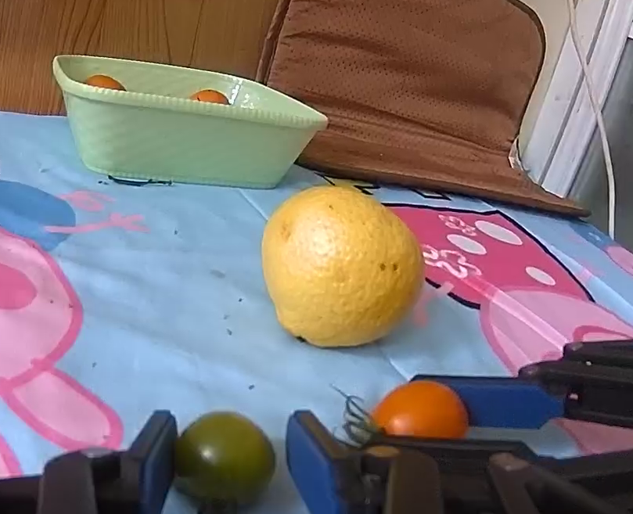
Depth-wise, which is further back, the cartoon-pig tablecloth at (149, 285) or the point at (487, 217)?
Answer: The point at (487, 217)
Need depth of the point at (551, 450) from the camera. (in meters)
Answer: 0.220 meters
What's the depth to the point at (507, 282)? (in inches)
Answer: 14.2 inches
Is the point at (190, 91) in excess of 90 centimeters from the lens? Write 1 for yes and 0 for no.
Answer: 0
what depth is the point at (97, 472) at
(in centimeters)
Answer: 9.8 centimeters
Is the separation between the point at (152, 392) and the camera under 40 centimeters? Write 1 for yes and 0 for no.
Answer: 1
